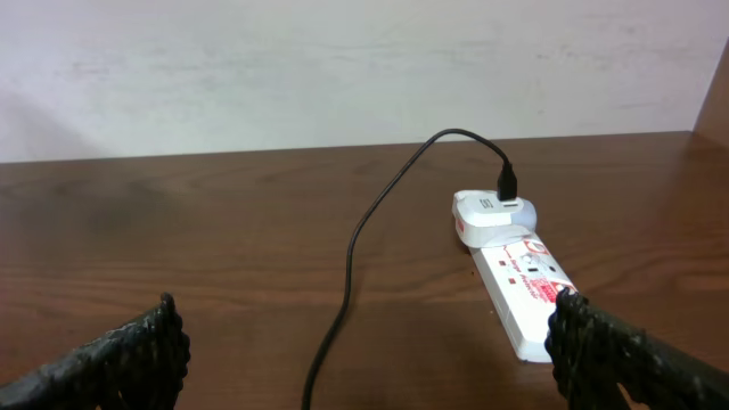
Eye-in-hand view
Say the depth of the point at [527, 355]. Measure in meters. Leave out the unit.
0.260

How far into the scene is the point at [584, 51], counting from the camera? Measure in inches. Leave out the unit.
21.5

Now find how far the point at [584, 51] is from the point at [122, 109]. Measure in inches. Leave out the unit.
28.0

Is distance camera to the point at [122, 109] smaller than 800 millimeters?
Yes.

